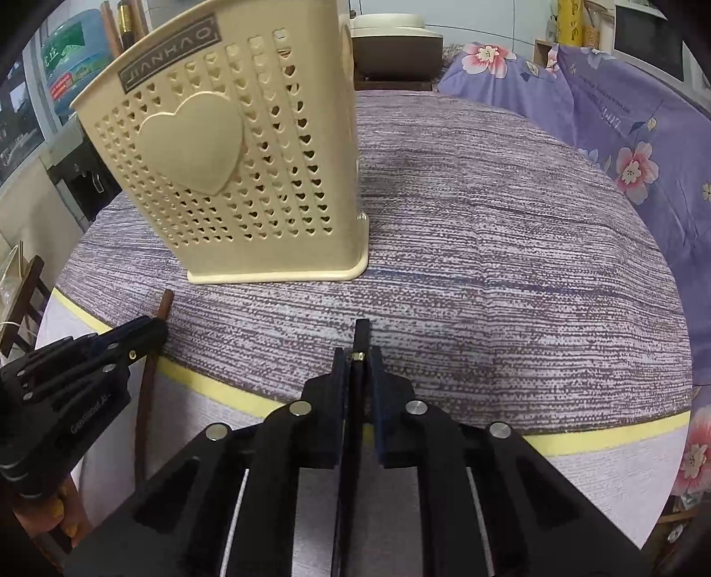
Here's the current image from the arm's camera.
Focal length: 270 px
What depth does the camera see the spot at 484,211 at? 18.5 centimetres or so.
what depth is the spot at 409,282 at Roughly 15.5 centimetres from the viewpoint.
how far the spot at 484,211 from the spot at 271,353 Best guess: 17.6 centimetres.
